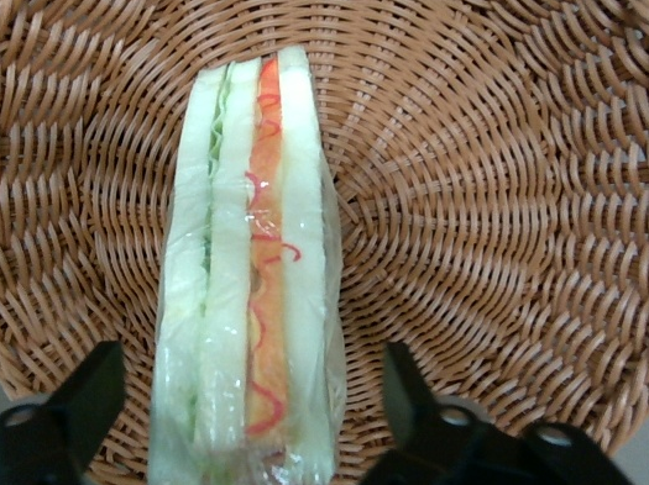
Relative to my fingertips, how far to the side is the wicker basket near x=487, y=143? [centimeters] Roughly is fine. Right by 10 cm.
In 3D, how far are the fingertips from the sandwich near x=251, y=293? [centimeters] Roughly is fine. Roughly 4 cm.
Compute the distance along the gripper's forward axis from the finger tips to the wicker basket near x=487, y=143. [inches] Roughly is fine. Roughly 2 in.
